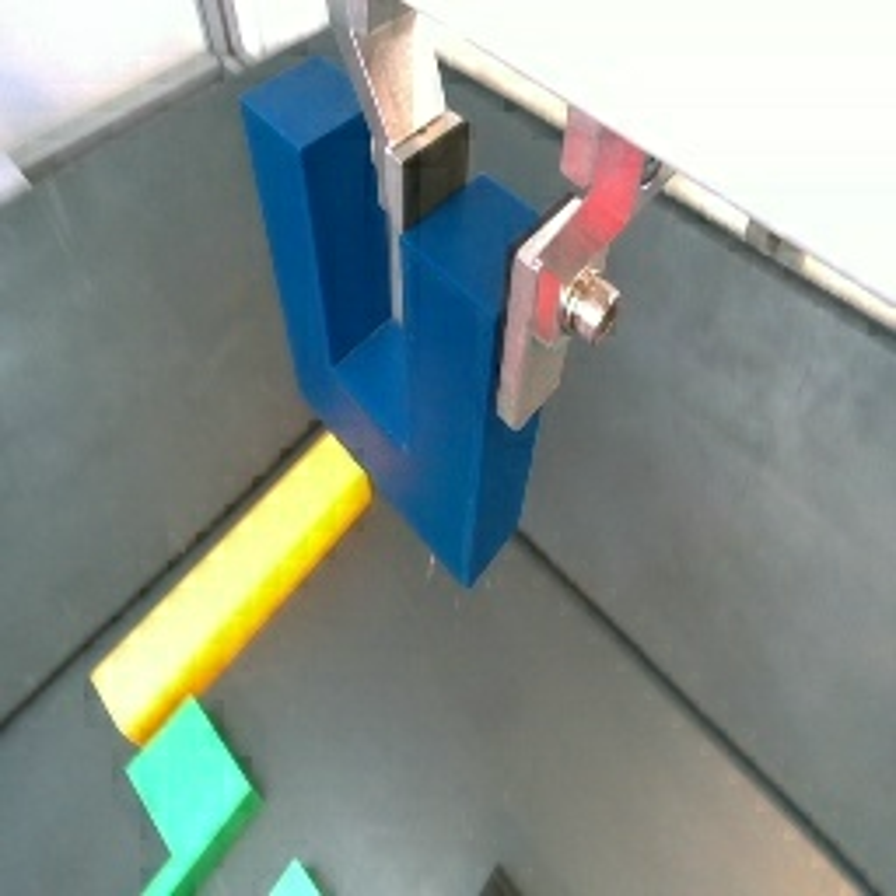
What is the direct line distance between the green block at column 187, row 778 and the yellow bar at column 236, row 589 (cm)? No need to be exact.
9cm
